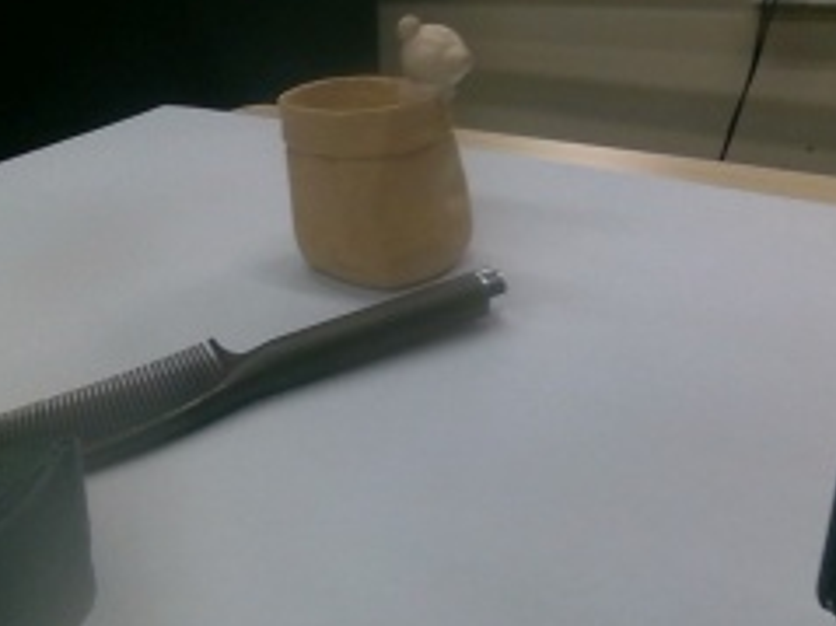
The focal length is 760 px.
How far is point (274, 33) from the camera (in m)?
1.06
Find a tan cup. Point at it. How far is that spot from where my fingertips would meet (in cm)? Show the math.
Where the fingertips would meet: pixel (443, 466), depth: about 11.2 cm
Tan cup: pixel (383, 208), depth: about 32.0 cm
Forward = object depth - fingertip depth = 32.0 - 11.2 = 20.8 cm
Right of the fingertips: about -0.9 cm
Down from the fingertips: about -9.4 cm
Straight-line distance = sqrt(forward^2 + right^2 + down^2) = sqrt(20.8^2 + (-0.9)^2 + (-9.4)^2) = 22.8 cm
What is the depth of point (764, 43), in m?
1.30
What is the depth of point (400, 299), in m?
0.30
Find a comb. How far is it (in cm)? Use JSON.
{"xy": [141, 407], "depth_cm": 27.4}
